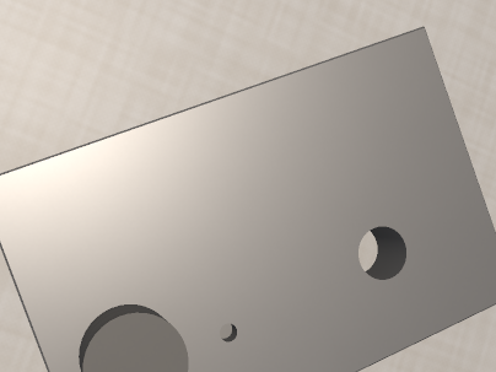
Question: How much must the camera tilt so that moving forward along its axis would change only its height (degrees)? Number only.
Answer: 18

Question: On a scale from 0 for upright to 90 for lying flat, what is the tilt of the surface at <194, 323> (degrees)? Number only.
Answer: 90

